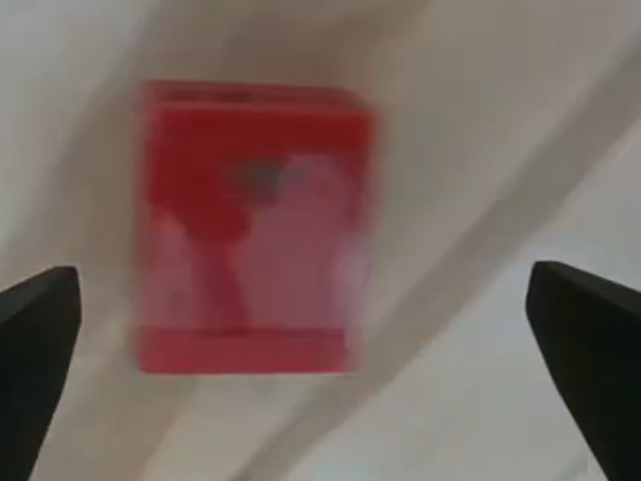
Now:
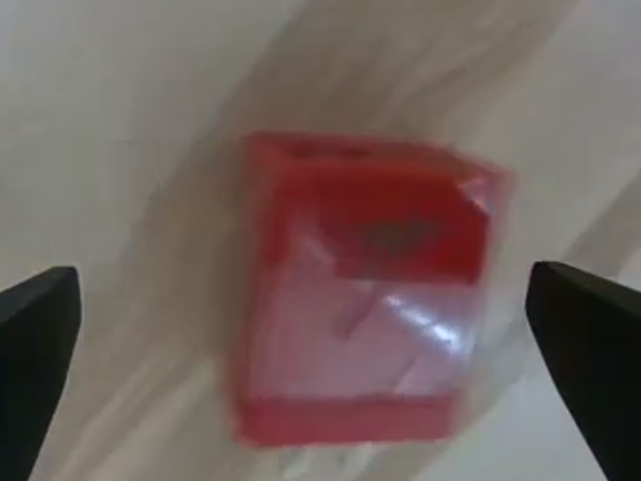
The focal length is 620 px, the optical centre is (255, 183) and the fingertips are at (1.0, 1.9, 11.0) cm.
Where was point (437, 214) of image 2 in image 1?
[317, 151]
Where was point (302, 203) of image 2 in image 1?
[179, 142]
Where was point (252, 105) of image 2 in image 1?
[149, 55]
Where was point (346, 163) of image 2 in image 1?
[225, 105]
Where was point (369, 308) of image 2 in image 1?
[254, 242]
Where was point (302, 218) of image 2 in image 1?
[180, 156]
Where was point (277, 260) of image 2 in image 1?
[158, 196]
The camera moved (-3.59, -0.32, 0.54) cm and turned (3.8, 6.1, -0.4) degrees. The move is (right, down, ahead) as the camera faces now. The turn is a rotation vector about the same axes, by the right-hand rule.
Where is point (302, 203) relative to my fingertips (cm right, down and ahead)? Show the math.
Same point in image 1: (179, 142)
Lens distortion: small
With the camera's turn undone = (179, 142) rotated by (-3.8, -6.1, 0.4) degrees = (111, 182)
Shift in x = 111 - 302 = -191 px
Pixels from centre = 111 - 255 = -144 px
Depth = (focal length * move right - pixels from centre * move ahead) / shift = (620 * (-3.59) - (-144) * 0.54) / (-191) = (-2225.8 - (-77.76)) / (-191) = -2148.04 / (-191) = 11.2 cm
Right of the camera = (x - centre x) * depth / focal length = (302 - 255) * 11.2 / 620 = 0.8 cm
Down from the camera = (y - centre y) * depth / focal length = (203 - 183) * 11.2 / 620 = 0.4 cm
From the fingertips = (right, down, depth) - fingertips = (0.8, 0.4, 11.2) - (1.0, 1.9, 11.0) = (-0.2, -1.5, 0.2) cm
If I closed now, would that point be between the fingertips? maybe
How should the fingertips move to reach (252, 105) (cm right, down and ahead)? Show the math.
Same point in image 1: (149, 55)
Lens distortion: small
With the camera's turn undone = (149, 55) rotated by (-3.8, -6.1, 0.4) degrees = (82, 94)
Shift in x = 82 - 252 = -170 px
Pixels from centre = 82 - 255 = -173 px
Depth = (focal length * move right - pixels from centre * move ahead) / shift = (620 * (-3.59) - (-173) * 0.54) / (-170) = (-2225.8 - (-93.42)) / (-170) = -2132.38 / (-170) = 12.5 cm
Right of the camera = (x - centre x) * depth / focal length = (252 - 255) * 12.5 / 620 = -0.1 cm
Down from the camera = (y - centre y) * depth / focal length = (105 - 183) * 12.5 / 620 = -1.6 cm
From the fingertips = (right, down, depth) - fingertips = (-0.1, -1.6, 12.5) - (1.0, 1.9, 11.0) = (-1.1, -3.5, 1.5) cm
If I closed now, would that point be between the fingertips? no
